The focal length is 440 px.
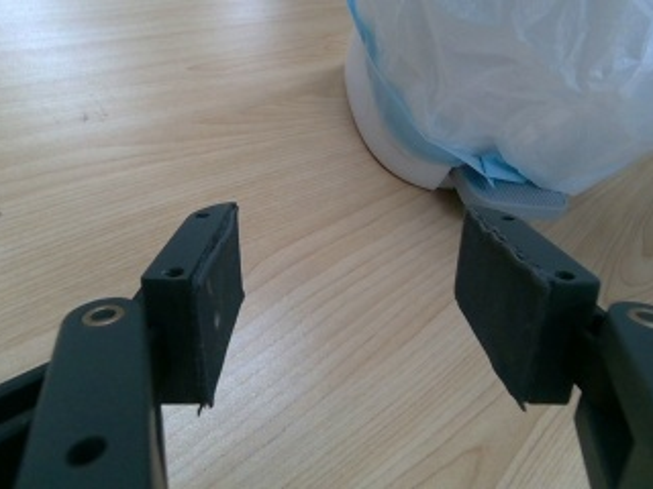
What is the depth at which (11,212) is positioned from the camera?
203 millimetres

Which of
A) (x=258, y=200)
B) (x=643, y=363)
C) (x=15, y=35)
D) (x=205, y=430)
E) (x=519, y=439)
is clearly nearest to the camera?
(x=643, y=363)

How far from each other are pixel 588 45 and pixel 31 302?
0.792ft

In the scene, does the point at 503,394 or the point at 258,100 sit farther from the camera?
the point at 258,100

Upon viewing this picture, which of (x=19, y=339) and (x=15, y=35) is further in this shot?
(x=15, y=35)

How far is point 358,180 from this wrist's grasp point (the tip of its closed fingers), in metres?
0.18

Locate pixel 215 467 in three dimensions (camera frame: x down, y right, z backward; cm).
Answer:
(8.3, -4.1, -16.2)

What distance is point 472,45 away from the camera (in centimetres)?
19.0

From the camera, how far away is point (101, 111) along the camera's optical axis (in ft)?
0.85

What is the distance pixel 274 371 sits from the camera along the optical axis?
0.19 metres

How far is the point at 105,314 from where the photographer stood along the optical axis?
0.08 meters

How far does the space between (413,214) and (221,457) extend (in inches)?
6.87

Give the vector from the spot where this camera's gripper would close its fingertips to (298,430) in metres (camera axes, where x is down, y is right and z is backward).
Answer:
(0.080, -0.015, -0.070)

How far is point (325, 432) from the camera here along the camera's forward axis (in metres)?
0.18

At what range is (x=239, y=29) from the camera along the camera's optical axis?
14.10 inches

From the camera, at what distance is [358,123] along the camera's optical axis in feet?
1.01

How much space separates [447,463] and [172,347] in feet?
0.49

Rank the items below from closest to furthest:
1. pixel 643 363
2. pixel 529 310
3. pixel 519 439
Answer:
pixel 643 363
pixel 529 310
pixel 519 439

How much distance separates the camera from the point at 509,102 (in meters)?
0.21

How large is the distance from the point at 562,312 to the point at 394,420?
0.13 meters

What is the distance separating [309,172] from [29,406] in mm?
219

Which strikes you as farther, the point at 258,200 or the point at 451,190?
the point at 451,190

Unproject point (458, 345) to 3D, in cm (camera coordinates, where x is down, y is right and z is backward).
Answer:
(5.1, 6.6, -22.4)

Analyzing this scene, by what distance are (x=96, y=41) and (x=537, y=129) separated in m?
0.28

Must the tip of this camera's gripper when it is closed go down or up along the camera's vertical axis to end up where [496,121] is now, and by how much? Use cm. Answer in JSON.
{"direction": "up", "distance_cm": 5.7}

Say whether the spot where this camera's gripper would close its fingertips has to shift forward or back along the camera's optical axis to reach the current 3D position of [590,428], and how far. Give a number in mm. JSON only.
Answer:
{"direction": "back", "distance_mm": 36}

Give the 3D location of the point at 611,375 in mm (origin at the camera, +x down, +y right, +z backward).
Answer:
(20, 44, -68)
